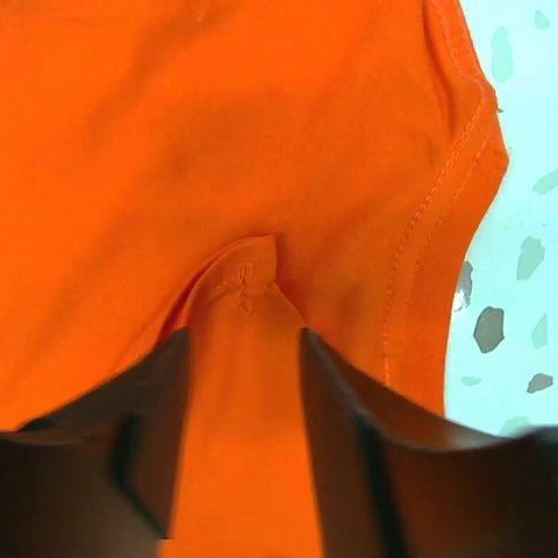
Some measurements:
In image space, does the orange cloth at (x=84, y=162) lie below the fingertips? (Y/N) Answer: N
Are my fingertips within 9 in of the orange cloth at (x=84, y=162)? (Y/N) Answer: Y
